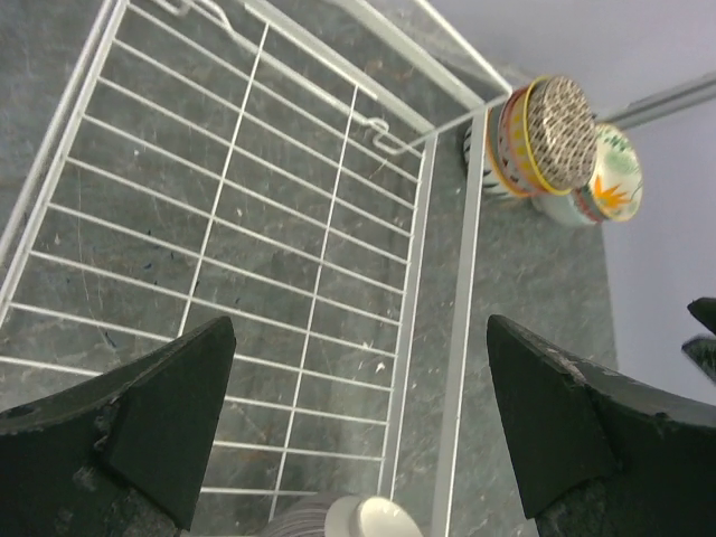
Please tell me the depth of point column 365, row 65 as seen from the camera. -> 438 millimeters, roughly.
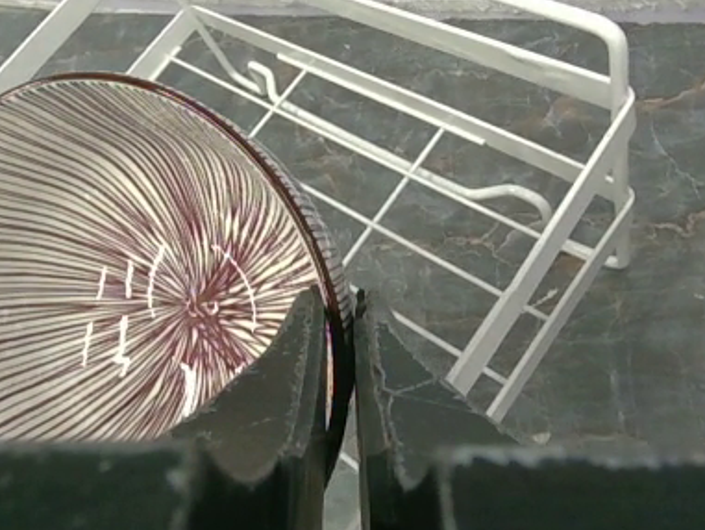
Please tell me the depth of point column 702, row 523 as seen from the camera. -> 34 millimeters, roughly.
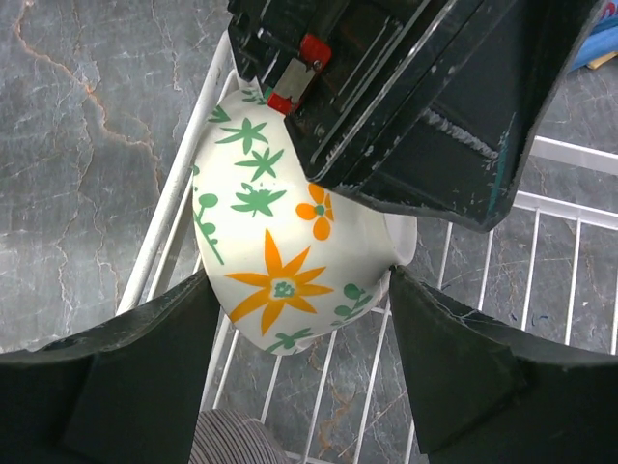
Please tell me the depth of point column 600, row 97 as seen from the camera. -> 302 millimeters, roughly.
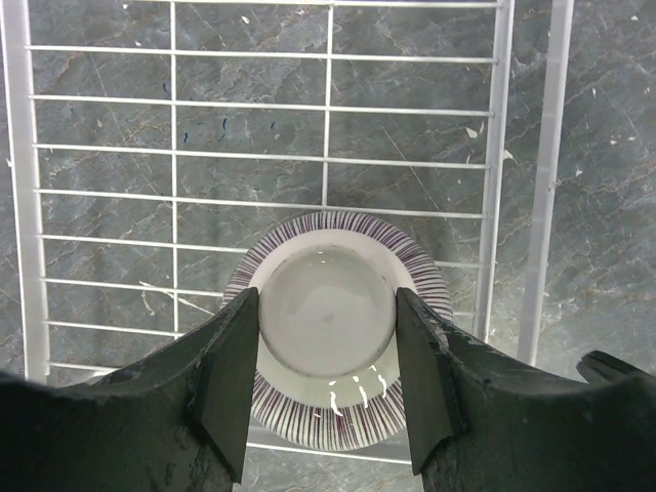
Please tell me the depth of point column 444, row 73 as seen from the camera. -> 244 millimeters, roughly.
